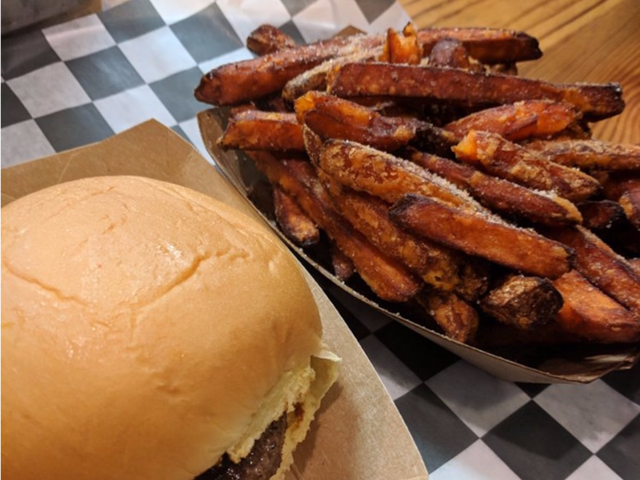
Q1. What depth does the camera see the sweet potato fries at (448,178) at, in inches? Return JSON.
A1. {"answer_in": 10.6}

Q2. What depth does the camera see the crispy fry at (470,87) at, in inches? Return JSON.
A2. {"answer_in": 11.1}

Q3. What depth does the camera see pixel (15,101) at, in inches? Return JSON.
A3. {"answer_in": 13.5}

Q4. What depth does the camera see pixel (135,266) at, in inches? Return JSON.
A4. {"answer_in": 8.6}

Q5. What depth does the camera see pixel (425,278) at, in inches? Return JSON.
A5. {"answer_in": 10.1}

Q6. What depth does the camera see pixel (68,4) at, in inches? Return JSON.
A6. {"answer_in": 14.6}

